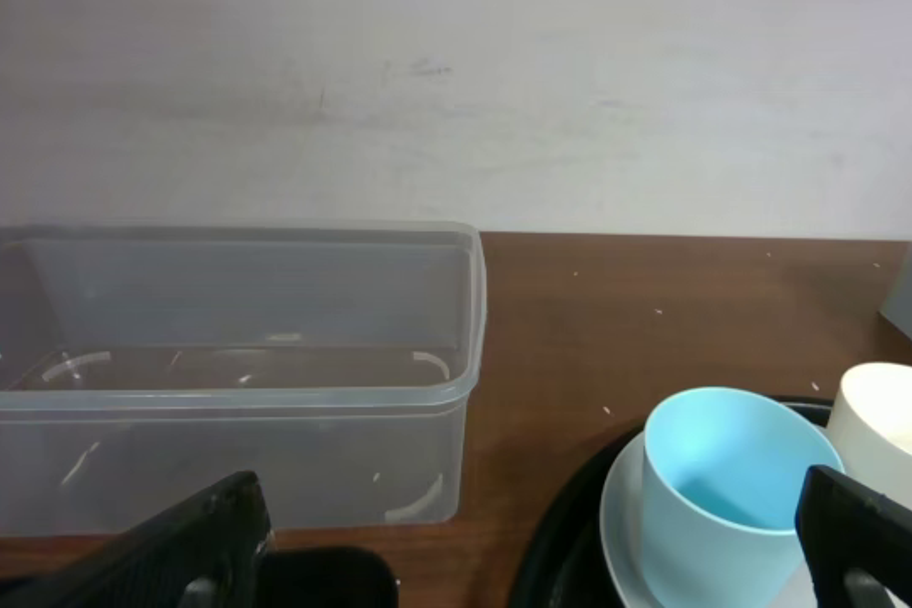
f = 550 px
Which direction in the camera image, right or left, would you advise sending the gripper so it ends up nearer the light blue cup at <732, 448>?
Answer:
Right
Would a gripper entering from the right border of the photo reach the light blue cup at <732, 448> sooner than one entering from the left border?
Answer:
Yes
